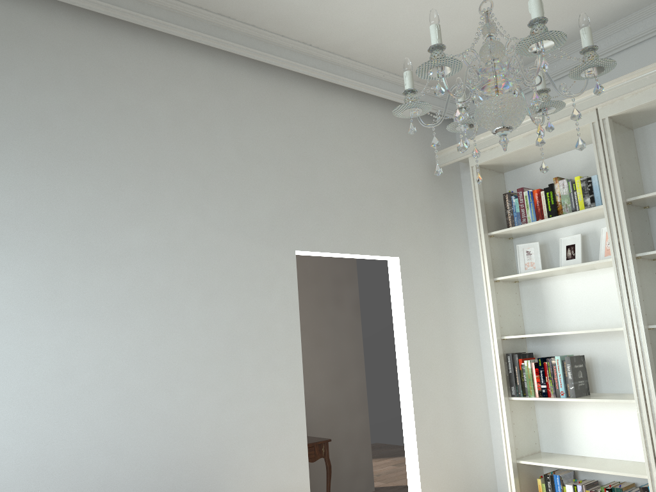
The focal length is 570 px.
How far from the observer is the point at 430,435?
3.93 meters

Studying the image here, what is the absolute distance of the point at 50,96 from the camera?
9.11 ft

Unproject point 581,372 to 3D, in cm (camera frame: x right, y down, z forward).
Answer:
(162, 81, 362)

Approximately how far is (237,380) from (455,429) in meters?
1.81

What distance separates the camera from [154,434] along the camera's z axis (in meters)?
2.78

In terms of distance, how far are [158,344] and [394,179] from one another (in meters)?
2.13

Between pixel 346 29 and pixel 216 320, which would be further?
pixel 346 29

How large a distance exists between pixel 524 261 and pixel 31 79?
3.20 meters

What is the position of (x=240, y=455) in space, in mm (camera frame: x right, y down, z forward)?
(-467, 1118, 3037)

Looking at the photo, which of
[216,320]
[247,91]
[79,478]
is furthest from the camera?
[247,91]

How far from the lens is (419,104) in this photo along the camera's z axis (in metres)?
1.74

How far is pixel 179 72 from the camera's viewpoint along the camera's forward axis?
325 centimetres

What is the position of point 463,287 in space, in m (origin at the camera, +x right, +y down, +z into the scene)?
(1.06, 0.33, 4.45)

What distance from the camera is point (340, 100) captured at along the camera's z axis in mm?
4000

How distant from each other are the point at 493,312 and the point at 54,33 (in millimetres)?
3139

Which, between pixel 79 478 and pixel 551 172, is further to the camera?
pixel 551 172

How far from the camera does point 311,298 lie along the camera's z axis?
554 cm

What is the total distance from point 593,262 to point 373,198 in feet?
4.86

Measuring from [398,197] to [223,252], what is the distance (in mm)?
1524

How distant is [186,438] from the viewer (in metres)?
2.87

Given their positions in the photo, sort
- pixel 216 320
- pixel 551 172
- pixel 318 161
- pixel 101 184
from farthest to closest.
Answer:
pixel 551 172 → pixel 318 161 → pixel 216 320 → pixel 101 184

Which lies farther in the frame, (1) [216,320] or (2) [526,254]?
(2) [526,254]

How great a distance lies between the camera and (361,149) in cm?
404
